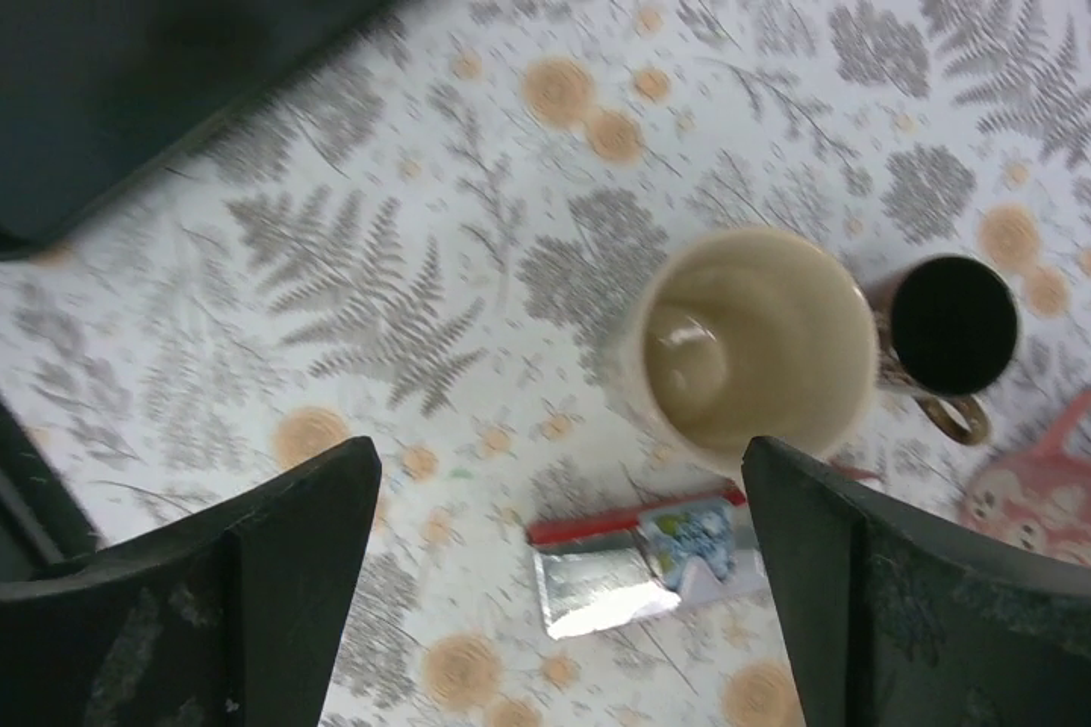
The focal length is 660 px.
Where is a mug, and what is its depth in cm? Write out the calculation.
Position in the image: (947, 321)
Endpoints: (938, 256), (960, 443)
Apparent size = √((960 − 938)² + (443 − 256)²) = 188 px
Actual size ≈ 9.4 cm
Depth = focal length × actual size / apparent size = 660 × 9.4 / 188 = 33.0 cm
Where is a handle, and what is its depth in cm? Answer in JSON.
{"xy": [1046, 447], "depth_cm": 35.7}
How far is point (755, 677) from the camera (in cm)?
37.3
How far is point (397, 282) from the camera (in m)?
0.357
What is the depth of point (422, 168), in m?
0.361
